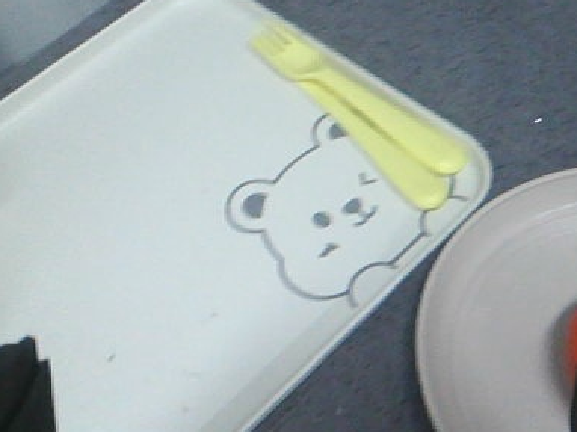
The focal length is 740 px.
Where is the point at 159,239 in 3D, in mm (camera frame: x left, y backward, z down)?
(69, -398, 12)

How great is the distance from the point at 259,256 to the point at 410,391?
103mm

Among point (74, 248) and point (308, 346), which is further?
point (74, 248)

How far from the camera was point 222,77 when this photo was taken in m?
0.46

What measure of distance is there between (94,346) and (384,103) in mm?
202

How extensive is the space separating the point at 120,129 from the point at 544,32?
26.0cm

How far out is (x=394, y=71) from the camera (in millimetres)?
444

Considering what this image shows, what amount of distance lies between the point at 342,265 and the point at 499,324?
8.1 centimetres

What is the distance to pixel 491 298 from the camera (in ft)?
1.16

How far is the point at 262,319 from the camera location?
365mm

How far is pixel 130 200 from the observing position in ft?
1.36

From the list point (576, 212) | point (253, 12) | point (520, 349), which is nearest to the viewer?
point (520, 349)

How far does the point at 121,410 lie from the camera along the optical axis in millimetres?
349

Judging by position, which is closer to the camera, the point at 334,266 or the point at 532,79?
the point at 334,266

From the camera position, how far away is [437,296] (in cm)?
34.3

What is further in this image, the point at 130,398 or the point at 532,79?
the point at 532,79

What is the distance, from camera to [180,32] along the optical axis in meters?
0.48

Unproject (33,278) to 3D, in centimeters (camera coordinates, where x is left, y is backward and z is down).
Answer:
(13.3, -39.5, 3.3)

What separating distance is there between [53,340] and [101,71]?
0.590 feet

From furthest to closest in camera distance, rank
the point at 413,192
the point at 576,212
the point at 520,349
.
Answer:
the point at 413,192 > the point at 576,212 > the point at 520,349

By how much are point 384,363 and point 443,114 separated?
0.505 feet

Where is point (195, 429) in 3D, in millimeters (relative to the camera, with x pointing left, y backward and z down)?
(42, -340, 97)

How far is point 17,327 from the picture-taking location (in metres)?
0.38
